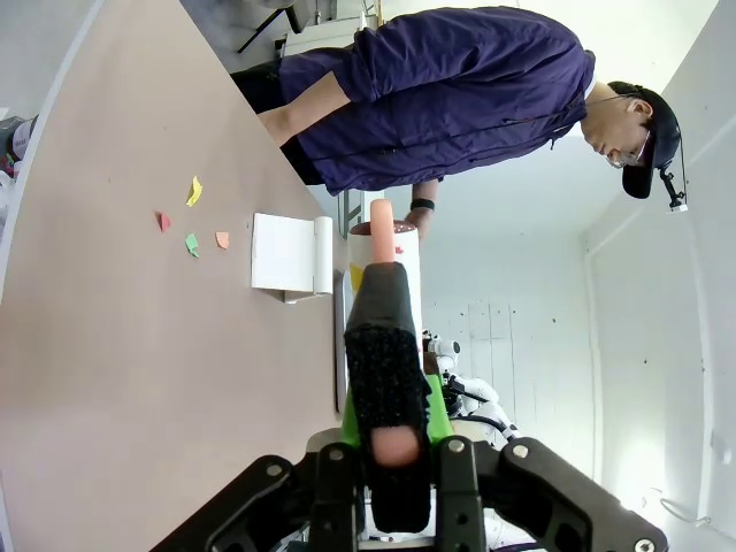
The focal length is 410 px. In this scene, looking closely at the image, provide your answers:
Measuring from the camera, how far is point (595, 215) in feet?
12.050

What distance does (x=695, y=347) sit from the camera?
2.055 meters

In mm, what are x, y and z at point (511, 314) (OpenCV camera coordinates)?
(1456, 180, 4310)

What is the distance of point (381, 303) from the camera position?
0.367 feet

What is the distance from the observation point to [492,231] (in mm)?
4413

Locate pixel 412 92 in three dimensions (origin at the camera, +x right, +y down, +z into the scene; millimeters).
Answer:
(71, -402, 745)

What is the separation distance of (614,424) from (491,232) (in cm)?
239.0

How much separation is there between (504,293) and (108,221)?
440.6 centimetres

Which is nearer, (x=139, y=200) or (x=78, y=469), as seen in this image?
(x=78, y=469)

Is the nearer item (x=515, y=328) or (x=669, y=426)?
(x=669, y=426)

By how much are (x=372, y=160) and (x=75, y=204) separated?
0.680 m

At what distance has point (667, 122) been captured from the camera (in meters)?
0.706

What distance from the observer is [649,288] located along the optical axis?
2685 mm

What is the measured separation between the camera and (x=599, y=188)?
10.714 feet

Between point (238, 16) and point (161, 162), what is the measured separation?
2.622 meters

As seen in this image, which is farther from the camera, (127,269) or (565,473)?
(127,269)

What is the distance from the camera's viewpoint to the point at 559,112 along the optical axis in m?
0.759

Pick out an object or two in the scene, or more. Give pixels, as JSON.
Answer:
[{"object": "roller", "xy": [385, 259]}]
